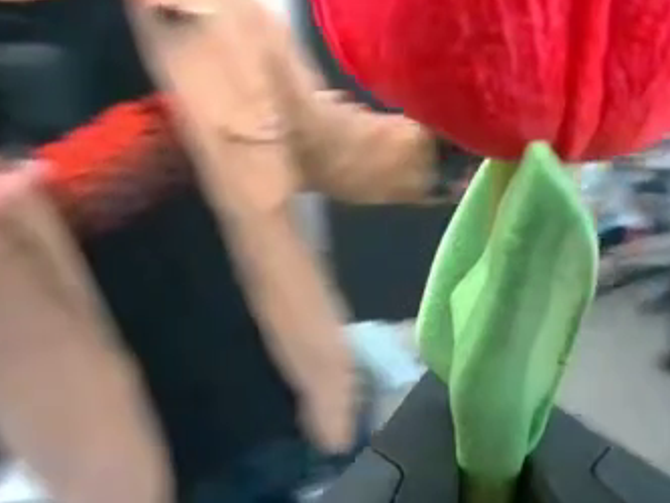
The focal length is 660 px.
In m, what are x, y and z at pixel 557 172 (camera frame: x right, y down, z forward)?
(0.023, -0.008, 0.066)

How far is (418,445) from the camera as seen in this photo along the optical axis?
0.07 meters

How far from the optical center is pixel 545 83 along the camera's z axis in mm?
66

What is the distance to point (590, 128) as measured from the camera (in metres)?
0.07

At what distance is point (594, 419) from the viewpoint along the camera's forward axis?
2431 millimetres

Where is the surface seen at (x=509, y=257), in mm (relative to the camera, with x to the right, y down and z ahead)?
(18, 1, 68)

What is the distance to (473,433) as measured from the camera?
74mm

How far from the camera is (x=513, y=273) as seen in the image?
2.68 inches

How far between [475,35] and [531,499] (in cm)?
4.9

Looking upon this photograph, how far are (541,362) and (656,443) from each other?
2.54 meters

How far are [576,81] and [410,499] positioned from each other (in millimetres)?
45

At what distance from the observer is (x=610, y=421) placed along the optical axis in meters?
2.40

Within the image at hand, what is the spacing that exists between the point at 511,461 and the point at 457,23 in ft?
0.16

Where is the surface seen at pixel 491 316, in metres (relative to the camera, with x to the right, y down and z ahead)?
(0.017, 0.007, 0.070)

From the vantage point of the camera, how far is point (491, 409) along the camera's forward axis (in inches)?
2.81

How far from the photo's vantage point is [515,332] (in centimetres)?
7.0

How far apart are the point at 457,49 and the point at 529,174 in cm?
1.4
